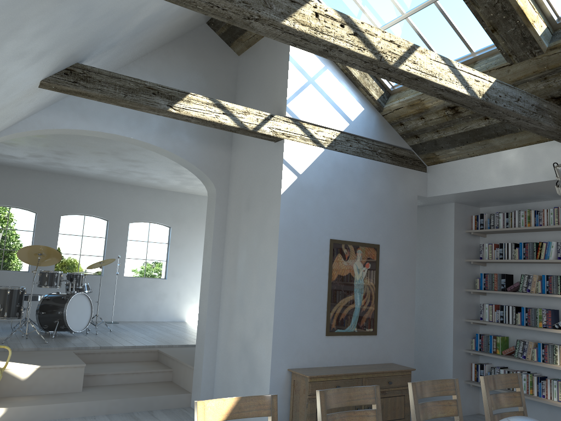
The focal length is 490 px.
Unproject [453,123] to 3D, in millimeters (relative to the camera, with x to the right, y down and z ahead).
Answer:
(1950, -977, 5464)

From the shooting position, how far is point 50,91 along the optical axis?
4542 millimetres

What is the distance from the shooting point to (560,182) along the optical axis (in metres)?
4.99

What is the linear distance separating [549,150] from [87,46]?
4.48 m

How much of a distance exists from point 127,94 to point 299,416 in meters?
3.44

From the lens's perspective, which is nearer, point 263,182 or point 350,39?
point 350,39

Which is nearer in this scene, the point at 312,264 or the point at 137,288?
the point at 312,264

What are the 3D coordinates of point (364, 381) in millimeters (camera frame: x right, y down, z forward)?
(867, 1776, 5040)

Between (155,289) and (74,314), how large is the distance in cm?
313

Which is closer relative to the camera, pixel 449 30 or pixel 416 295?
pixel 449 30

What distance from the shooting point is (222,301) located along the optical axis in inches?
234

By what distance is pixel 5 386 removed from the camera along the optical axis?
5.33 m

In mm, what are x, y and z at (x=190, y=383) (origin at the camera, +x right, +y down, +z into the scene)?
(-1121, 2156, 6042)

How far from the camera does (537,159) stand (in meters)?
5.08

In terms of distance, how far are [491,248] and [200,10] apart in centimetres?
514

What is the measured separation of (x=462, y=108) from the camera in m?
5.22

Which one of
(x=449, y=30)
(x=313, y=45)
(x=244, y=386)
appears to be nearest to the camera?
(x=313, y=45)

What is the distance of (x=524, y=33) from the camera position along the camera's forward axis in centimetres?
417

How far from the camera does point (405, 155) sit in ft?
20.2

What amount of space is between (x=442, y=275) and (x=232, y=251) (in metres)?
2.89

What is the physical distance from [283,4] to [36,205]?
8423 millimetres

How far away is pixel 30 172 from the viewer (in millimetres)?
9639

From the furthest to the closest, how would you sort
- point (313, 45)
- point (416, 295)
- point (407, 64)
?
point (416, 295) > point (407, 64) > point (313, 45)
